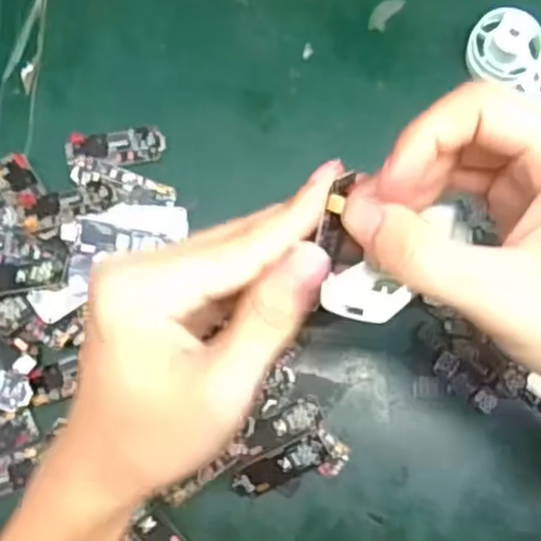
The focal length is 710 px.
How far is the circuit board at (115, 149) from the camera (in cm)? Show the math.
Edge pixels: (64, 152), (166, 143)
True size ≈ 5.4 cm
Size in pixels = sqrt((166 - 64)^2 + (152 - 143)^2) = 102 px
Distance = focal length * true size / size in pixels = 710 * 5.4 / 102 = 37.6 cm
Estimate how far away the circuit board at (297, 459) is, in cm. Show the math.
Edge pixels: (235, 491), (345, 444)
True size ≈ 6.2 cm
Size in pixels = sqrt((345 - 235)^2 + (491 - 444)^2) = 120 px
Distance = focal length * true size / size in pixels = 710 * 6.2 / 120 = 36.7 cm
